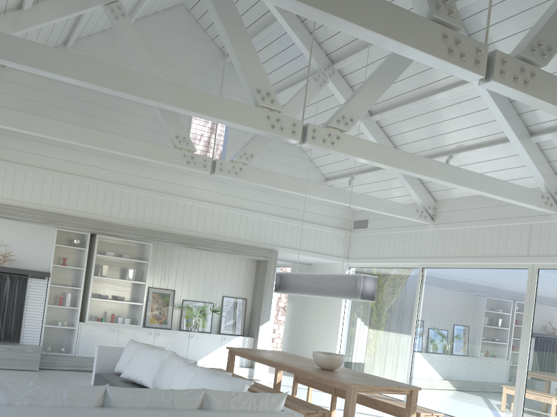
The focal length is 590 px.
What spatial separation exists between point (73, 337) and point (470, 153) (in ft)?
22.0

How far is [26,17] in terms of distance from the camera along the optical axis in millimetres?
7123

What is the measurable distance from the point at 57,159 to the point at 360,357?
6374mm

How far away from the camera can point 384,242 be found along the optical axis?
11.0m

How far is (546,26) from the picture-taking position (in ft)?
14.4

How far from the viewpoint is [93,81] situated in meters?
5.11

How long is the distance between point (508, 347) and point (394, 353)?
7.96 feet

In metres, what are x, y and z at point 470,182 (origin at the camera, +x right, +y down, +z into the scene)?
(2.27, -0.30, 7.19)

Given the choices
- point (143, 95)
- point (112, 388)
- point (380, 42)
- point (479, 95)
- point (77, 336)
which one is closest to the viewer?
point (380, 42)

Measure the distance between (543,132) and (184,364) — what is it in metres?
5.24

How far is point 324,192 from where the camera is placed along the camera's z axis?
896cm

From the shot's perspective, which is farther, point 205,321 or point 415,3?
point 205,321

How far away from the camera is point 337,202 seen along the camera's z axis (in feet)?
29.8

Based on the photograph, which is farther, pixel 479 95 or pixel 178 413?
pixel 479 95

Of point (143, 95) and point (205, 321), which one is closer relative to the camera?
point (143, 95)

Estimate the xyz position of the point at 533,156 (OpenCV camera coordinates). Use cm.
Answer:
(323, -65, 776)

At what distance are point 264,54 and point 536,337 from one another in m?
6.06

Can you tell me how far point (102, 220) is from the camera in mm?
9561

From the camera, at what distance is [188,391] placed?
429cm

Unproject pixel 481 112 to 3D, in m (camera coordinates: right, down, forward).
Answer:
(2.65, -1.24, 8.07)

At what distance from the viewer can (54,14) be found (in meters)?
7.28

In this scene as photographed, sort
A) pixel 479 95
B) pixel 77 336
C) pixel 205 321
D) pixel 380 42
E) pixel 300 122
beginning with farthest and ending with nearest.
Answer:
pixel 205 321
pixel 77 336
pixel 479 95
pixel 300 122
pixel 380 42

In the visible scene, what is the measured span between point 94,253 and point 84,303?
873 millimetres
